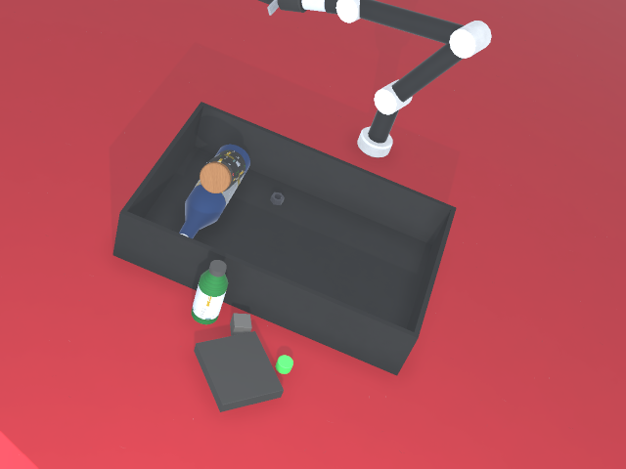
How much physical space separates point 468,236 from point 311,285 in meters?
0.442

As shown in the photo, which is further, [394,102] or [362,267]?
[394,102]

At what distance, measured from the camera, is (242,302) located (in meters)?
1.769

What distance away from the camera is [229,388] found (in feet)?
5.313

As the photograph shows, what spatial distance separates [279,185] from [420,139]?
455 mm

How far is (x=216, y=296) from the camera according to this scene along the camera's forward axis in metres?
1.680

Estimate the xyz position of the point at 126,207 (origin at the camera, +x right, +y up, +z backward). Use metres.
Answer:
(-0.349, 0.050, -1.724)

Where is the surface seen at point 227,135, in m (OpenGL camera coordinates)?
(-0.189, 0.219, -2.027)

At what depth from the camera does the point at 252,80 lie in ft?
7.573

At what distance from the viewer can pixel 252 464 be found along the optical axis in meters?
1.556

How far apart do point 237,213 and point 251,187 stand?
9.6 centimetres

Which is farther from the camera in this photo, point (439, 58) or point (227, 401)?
point (439, 58)

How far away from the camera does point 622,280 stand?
2147 mm

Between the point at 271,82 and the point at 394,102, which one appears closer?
the point at 394,102

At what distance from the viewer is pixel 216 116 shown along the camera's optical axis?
78.85 inches

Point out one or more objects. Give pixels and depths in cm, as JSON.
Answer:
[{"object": "jar", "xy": [222, 171], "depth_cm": 178.8}, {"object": "cube", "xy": [241, 323], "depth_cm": 171.6}]

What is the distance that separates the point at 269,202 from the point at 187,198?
209mm

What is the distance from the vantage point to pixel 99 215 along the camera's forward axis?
6.090 feet
